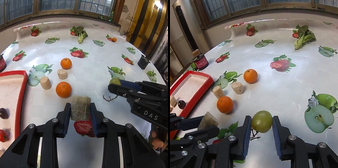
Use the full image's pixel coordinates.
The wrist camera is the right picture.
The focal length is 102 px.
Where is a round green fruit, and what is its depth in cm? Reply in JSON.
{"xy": [262, 123], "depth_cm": 11.2}
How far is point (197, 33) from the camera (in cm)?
139.8
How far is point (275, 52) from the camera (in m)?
0.338
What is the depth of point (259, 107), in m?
0.203
